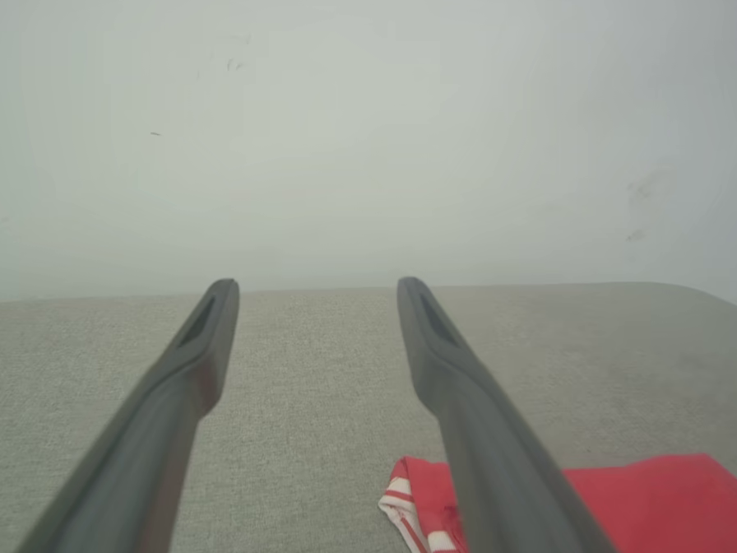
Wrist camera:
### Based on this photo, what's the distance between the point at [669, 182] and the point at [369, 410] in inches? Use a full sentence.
The 3D distance between the point at [669, 182] and the point at [369, 410] comes to 30.9 inches.

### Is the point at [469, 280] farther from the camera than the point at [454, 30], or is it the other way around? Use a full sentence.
Of the point at [469, 280] and the point at [454, 30], the one sitting further away is the point at [469, 280].

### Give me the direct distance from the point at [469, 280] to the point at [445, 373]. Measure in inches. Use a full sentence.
The direct distance between the point at [469, 280] and the point at [445, 373] works out to 27.5 inches.

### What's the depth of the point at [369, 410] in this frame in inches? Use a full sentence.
The point at [369, 410] sits 12.1 inches from the camera.

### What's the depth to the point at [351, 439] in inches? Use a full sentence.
The point at [351, 439] has a depth from the camera of 11.1 inches.

